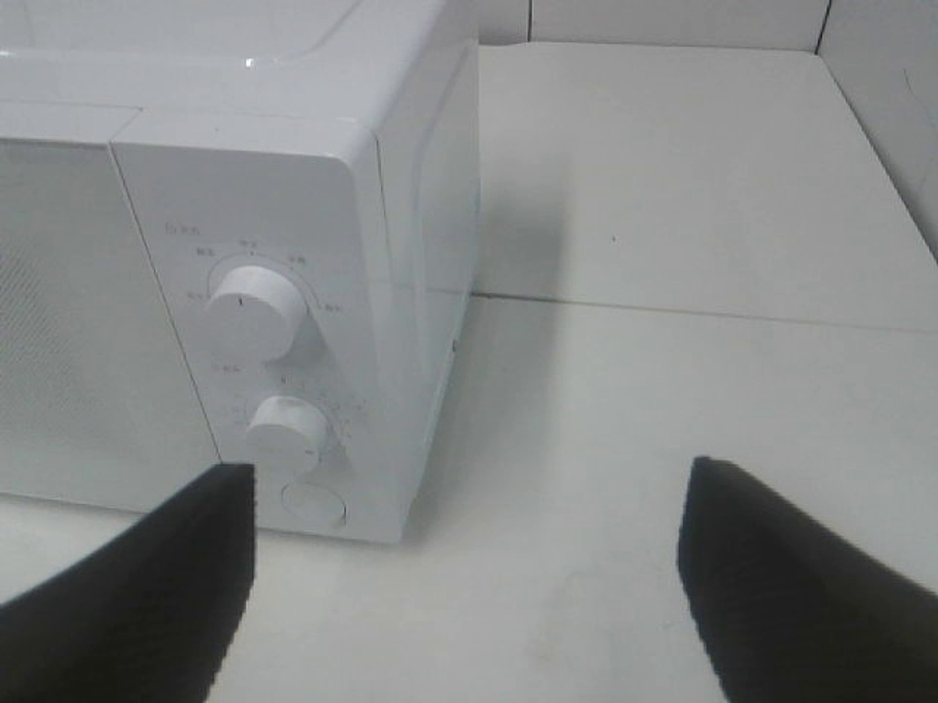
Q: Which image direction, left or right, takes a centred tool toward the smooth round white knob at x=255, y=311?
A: left
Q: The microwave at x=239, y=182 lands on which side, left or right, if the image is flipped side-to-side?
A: right
